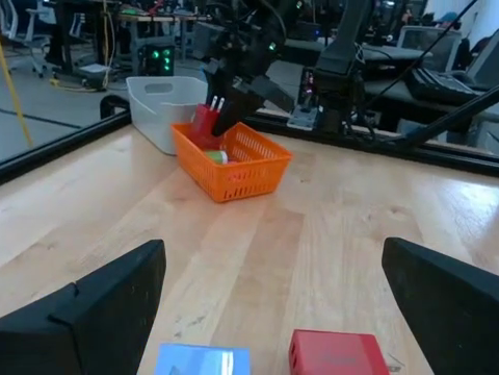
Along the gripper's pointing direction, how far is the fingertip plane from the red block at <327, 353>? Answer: 7 cm
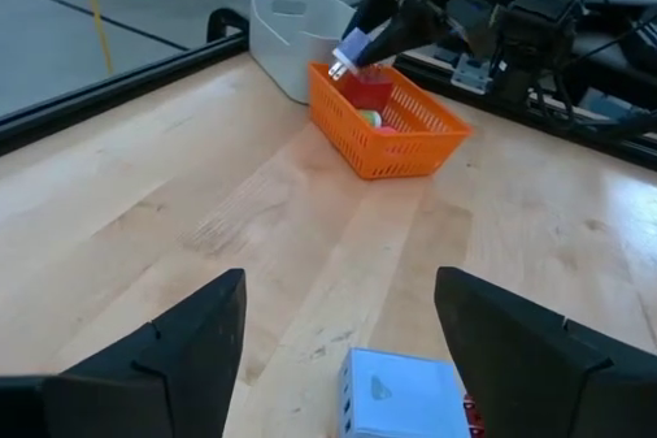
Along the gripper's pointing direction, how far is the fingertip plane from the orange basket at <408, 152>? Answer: 28 cm
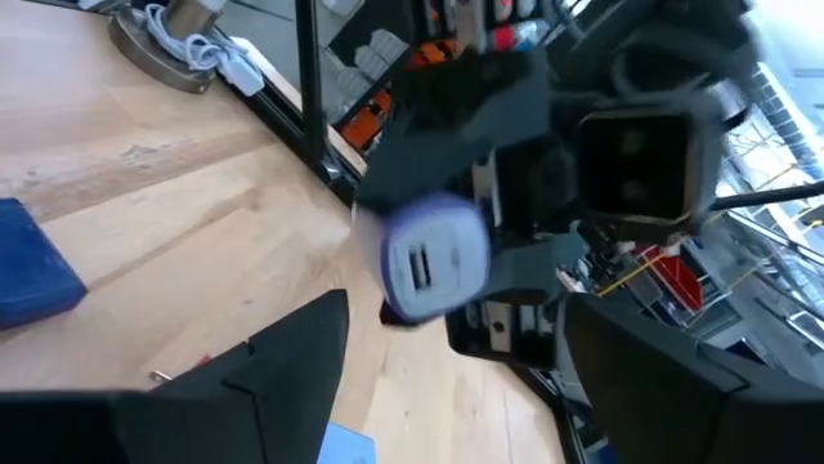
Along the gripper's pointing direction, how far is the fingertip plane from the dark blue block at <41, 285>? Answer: 7 cm
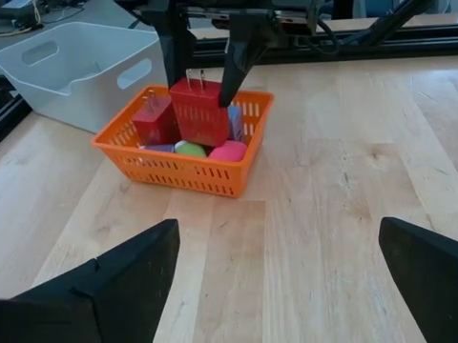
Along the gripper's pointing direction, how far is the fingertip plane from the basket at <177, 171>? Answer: 17 cm
